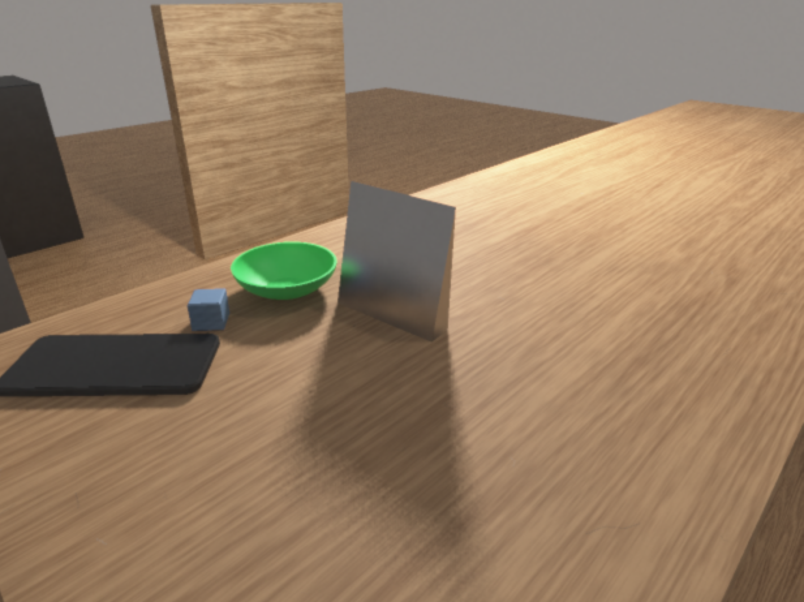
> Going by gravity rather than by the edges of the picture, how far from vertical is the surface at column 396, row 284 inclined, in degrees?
13°
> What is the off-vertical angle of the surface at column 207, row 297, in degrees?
88°
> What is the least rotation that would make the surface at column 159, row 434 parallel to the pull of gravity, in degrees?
90°
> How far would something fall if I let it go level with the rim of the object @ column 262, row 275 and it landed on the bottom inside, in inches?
1.1 inches
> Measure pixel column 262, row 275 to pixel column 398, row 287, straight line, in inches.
6.2 inches
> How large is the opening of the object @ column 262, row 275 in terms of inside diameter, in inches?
3.8 inches
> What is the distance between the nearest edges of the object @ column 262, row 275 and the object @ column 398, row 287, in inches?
0.4 inches
